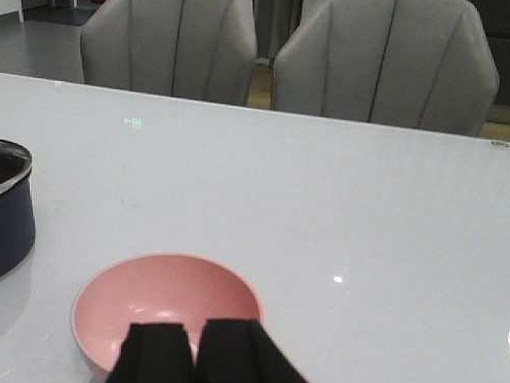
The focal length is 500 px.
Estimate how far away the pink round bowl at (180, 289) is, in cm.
37.6
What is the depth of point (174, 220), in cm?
57.0
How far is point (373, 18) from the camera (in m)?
1.200
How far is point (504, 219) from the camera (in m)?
0.593
